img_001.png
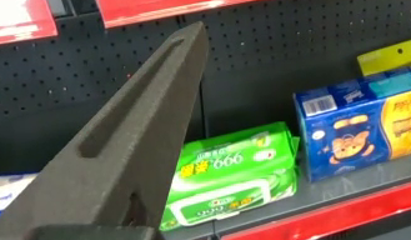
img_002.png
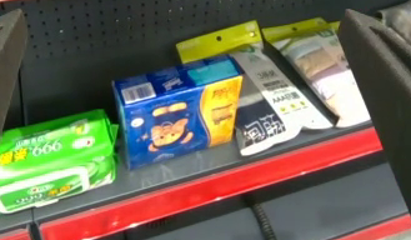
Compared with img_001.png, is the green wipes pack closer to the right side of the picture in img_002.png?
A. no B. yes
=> A. no
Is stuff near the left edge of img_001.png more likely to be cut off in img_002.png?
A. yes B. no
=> A. yes
